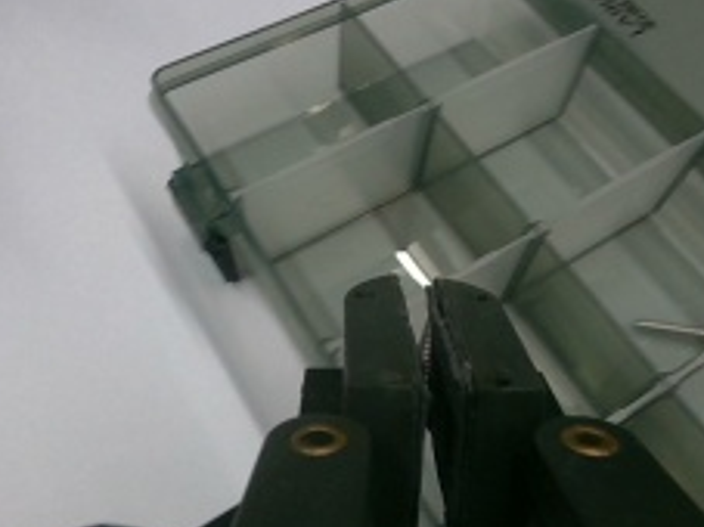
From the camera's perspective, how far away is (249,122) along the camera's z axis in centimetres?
22.8

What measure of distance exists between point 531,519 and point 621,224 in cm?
16.3

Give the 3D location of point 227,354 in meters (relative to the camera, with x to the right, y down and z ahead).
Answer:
(-0.036, 0.027, 0.197)

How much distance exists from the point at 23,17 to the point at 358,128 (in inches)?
5.42

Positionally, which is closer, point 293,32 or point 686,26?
point 293,32

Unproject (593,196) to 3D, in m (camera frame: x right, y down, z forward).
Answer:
(0.064, -0.017, 0.177)

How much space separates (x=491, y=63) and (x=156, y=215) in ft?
0.443

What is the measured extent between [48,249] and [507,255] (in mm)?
141

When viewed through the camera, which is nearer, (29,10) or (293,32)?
(293,32)

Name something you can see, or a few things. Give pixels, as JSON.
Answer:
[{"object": "small metal pin", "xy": [414, 265]}]

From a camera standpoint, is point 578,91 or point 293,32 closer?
point 293,32

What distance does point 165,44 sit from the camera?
25.6 cm

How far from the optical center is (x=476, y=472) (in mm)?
75

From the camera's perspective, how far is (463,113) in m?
0.203

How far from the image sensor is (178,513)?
175 mm

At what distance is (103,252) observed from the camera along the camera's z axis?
0.212 metres

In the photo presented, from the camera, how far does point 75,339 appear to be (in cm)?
19.7

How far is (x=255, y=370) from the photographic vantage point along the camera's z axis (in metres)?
0.195
